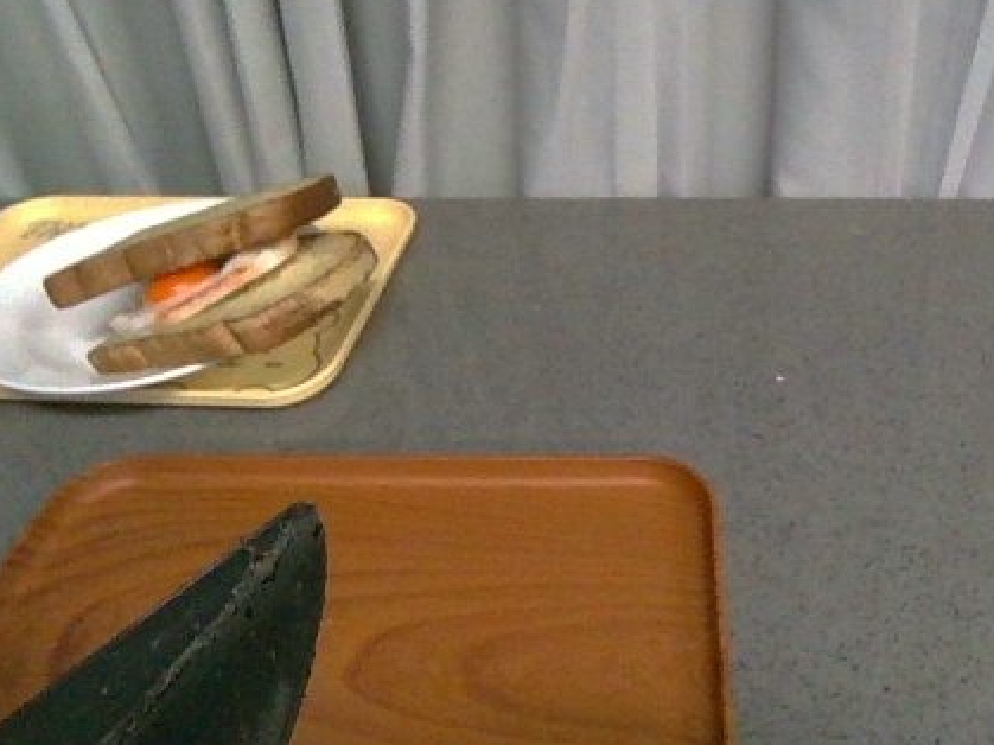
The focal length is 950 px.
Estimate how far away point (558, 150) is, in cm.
68.2
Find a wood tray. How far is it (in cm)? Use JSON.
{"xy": [520, 715], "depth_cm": 34.8}
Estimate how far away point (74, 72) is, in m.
0.662
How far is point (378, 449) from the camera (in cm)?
47.7
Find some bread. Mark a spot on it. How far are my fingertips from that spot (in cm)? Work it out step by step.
Where the fingertips would meet: at (713, 534), depth ≈ 10.0 cm
Bread: at (266, 311), depth ≈ 48.3 cm
Ahead = object depth - fingertip depth = 48.3 - 10.0 = 38.3 cm
Right of the fingertips ≈ -19.9 cm
Down from the fingertips ≈ -2.8 cm
Distance = sqrt(ahead^2 + right^2 + down^2) = sqrt(38.3^2 + (-19.9)^2 + (-2.8)^2) = 43.3 cm
